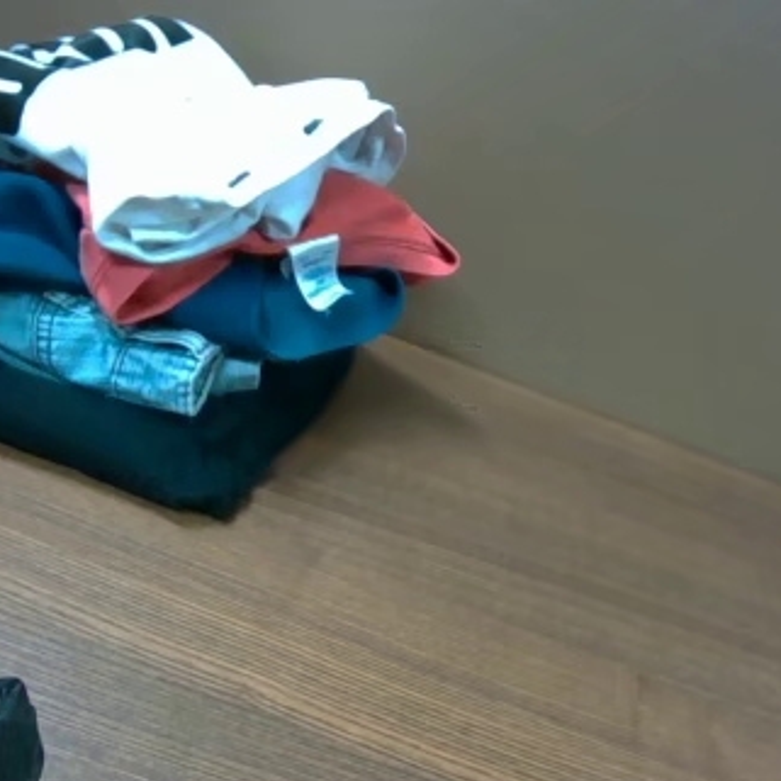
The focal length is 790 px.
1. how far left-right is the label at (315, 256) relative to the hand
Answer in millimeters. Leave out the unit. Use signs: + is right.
-59
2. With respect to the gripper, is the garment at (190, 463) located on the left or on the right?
left
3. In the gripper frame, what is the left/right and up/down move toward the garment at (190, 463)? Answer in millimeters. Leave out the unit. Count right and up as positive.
-112, -103
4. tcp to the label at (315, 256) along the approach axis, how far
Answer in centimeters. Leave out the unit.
34.2
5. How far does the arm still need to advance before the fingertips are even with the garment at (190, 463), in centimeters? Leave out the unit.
26.0
